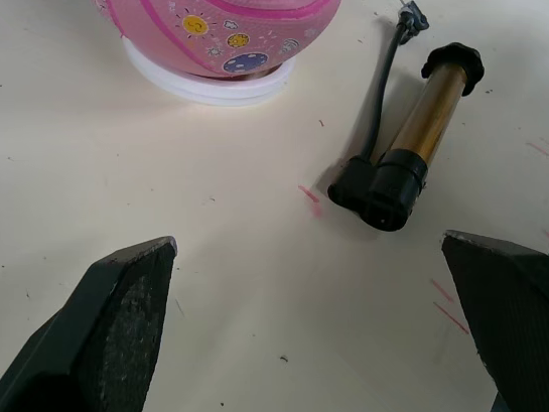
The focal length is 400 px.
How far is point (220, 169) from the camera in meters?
0.218

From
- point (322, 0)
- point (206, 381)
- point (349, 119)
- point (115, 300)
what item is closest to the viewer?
point (115, 300)

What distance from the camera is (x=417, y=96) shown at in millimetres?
316

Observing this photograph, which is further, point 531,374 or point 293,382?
point 293,382

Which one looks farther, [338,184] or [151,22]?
[338,184]

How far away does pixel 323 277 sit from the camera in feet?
0.637

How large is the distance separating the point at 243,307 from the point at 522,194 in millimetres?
225

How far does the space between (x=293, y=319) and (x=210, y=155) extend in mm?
101

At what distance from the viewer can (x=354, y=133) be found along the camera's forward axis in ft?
0.874

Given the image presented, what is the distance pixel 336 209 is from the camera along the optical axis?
223 millimetres

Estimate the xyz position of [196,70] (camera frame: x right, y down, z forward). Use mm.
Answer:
(-41, -71, 206)

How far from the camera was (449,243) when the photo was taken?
4.04 inches

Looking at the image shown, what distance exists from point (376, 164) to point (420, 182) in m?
0.027

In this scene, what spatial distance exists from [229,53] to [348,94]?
12.7 centimetres

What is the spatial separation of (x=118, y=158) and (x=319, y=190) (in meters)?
0.111

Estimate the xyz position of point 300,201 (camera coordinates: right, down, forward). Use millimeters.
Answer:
(14, -2, 219)

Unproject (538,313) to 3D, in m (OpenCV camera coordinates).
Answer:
(0.046, 0.019, 0.068)

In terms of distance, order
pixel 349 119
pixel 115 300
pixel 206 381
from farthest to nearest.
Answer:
1. pixel 349 119
2. pixel 206 381
3. pixel 115 300

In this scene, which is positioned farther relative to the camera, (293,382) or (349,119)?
(349,119)

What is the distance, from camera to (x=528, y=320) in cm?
7.0

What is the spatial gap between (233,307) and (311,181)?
9.1 centimetres

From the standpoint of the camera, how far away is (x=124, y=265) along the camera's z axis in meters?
0.075

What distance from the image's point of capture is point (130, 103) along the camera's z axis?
22.9 centimetres
